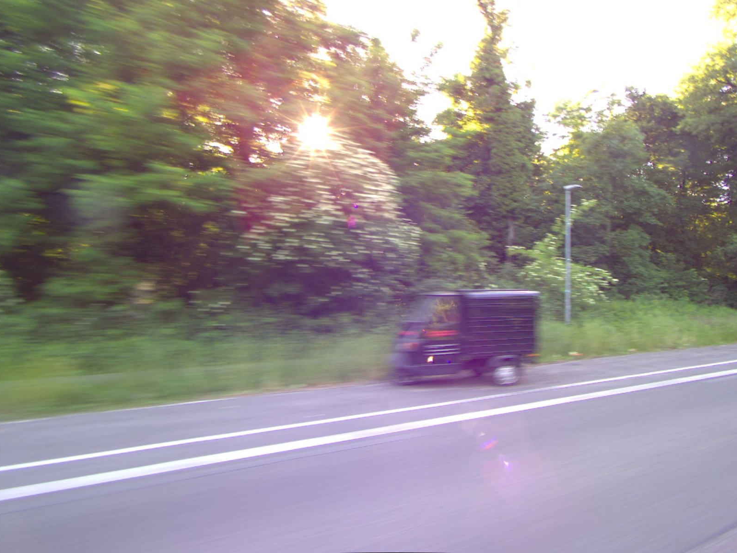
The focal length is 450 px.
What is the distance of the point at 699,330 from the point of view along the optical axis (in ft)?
45.3

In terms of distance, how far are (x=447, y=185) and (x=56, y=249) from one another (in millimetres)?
12118

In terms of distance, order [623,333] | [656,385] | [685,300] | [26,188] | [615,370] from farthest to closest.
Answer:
[685,300] > [623,333] > [26,188] > [615,370] > [656,385]

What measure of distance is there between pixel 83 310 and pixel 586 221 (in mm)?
22134

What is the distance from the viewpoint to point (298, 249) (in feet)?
36.9

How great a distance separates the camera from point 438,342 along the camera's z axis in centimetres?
727

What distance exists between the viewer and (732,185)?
2890 cm

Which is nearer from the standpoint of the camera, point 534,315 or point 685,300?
point 534,315

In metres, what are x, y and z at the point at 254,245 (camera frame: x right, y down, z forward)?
(-2.73, -0.70, 11.11)

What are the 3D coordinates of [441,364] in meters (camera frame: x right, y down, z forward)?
(1.18, 1.37, 7.25)

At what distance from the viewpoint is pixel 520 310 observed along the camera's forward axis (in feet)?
24.3

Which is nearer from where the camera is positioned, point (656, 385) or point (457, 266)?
point (656, 385)

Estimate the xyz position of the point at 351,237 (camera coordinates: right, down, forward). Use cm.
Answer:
(-43, -96, 1158)

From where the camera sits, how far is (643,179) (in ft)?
78.1

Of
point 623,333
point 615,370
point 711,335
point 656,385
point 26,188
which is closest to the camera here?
point 656,385

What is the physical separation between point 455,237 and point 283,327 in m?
8.12

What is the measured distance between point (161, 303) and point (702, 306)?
2456 centimetres

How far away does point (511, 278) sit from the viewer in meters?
23.1

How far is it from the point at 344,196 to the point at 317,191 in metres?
0.66

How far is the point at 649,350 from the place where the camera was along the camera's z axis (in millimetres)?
11193

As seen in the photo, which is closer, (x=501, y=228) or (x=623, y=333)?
(x=623, y=333)

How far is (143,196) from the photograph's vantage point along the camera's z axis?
30.9 feet

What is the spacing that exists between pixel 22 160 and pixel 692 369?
1570 centimetres
